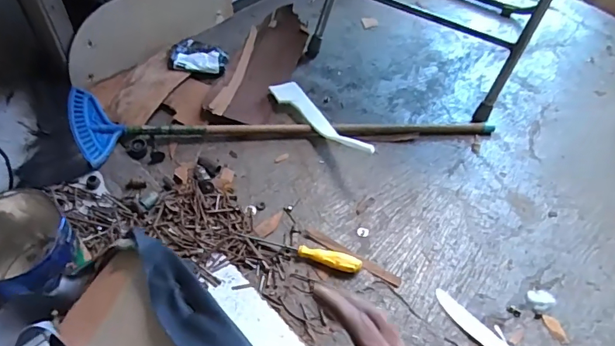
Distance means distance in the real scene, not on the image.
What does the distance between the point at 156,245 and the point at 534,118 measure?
0.898 meters

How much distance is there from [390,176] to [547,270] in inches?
12.08

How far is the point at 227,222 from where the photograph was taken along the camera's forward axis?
0.818m

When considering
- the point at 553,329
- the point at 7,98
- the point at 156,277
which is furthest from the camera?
the point at 7,98

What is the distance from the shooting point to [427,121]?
101.3cm

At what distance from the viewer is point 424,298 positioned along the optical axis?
77.1 cm

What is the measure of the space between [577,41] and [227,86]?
33.52 inches

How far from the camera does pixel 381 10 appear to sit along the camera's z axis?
1.213m

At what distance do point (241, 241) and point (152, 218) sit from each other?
6.35 inches

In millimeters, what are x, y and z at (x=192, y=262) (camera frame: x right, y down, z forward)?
(-193, 149, 747)

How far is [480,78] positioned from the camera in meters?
1.120

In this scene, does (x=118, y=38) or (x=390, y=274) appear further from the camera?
(x=118, y=38)

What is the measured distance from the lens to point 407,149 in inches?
37.67

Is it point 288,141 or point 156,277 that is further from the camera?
point 288,141

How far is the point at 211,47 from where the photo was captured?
1.082m

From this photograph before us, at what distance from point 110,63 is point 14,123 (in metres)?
0.243

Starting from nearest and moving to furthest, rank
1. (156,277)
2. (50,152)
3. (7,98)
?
(156,277)
(50,152)
(7,98)

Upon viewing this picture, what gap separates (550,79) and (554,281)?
0.512m

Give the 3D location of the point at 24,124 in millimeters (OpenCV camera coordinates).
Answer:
(-557, -96, 872)

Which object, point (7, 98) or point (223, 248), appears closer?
point (223, 248)

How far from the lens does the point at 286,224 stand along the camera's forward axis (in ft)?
2.735

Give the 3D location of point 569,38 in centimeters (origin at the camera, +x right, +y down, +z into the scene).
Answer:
(62.5, -32.0, 122.5)

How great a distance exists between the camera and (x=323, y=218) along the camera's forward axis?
2.788 feet
